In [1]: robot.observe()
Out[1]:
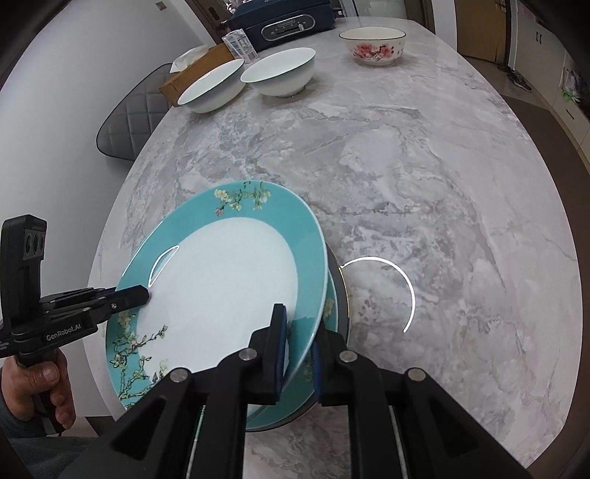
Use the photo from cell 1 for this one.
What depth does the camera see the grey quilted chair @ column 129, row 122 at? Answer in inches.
23.6 in
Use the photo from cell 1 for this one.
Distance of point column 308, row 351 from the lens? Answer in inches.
3.7 in
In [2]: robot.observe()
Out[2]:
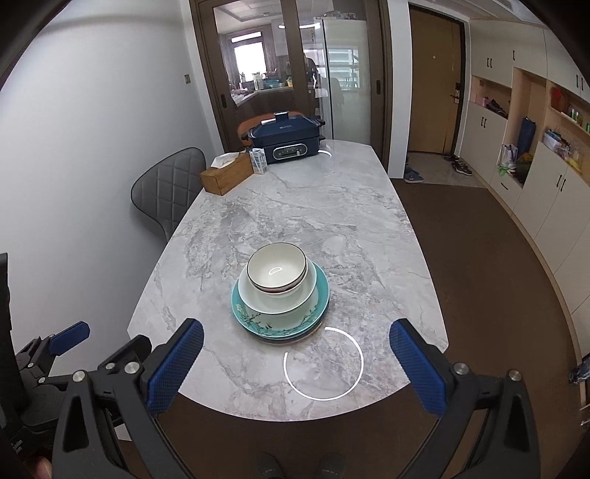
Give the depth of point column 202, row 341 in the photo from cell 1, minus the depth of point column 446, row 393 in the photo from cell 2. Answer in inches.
3.8 in
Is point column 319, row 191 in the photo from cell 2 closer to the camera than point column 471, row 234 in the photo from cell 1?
no
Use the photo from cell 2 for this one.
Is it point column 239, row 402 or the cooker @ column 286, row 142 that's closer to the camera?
point column 239, row 402
